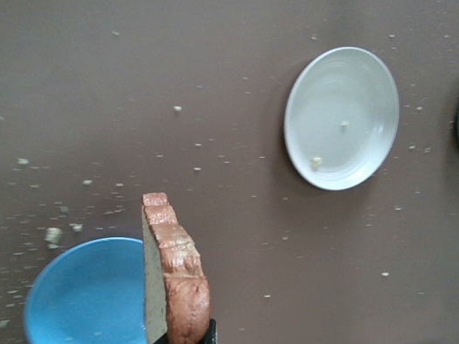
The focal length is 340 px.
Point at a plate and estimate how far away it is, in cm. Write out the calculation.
Position in the image: (343, 103)
Endpoints: (341, 48), (341, 189)
Size in pixels = 189 − 48 = 141 px
Actual size ≈ 19.7 cm
Distance from the camera = focal length × actual size ÷ size in pixels = 340 × 19.7 ÷ 141 = 47.5 cm
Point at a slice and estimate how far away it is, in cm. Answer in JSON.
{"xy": [176, 287], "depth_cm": 13.2}
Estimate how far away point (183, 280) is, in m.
0.14
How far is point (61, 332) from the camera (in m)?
0.43
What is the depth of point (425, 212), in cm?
62.7
